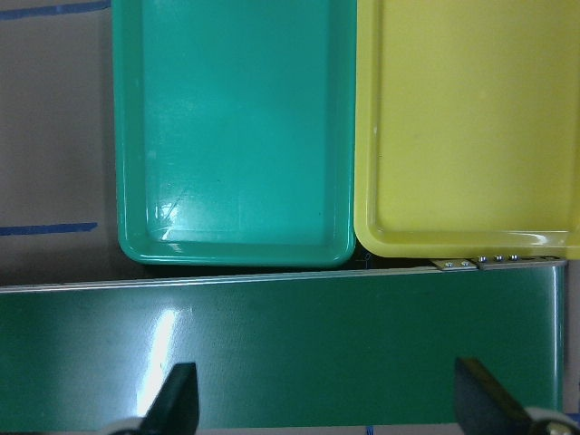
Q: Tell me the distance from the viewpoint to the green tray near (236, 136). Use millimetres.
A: approximately 456 mm
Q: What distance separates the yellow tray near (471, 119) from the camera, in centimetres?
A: approximately 43.9 cm
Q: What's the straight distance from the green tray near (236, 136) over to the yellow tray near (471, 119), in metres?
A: approximately 0.248 m
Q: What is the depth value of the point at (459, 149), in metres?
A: approximately 0.443 m
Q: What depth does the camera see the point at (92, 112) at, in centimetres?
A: approximately 46.4 cm
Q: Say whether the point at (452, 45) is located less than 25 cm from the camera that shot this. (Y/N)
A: N
